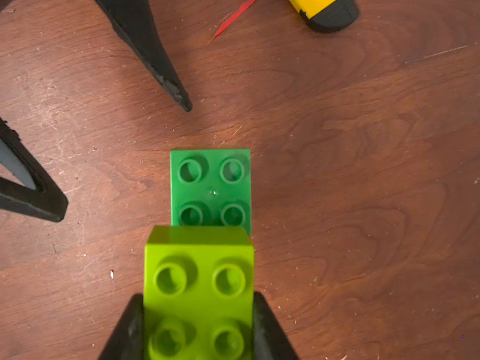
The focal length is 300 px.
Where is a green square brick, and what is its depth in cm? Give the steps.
Position in the image: (212, 175)
Edges: (171, 191), (251, 190)
Apparent size = √((251 - 171)² + (191 - 190)²) = 80 px
True size ≈ 3.0 cm
Depth = focal length · true size / apparent size = 300 · 3.0 / 80 = 11.2 cm
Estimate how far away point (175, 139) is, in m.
0.249
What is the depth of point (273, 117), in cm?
24.9
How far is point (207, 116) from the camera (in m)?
0.248
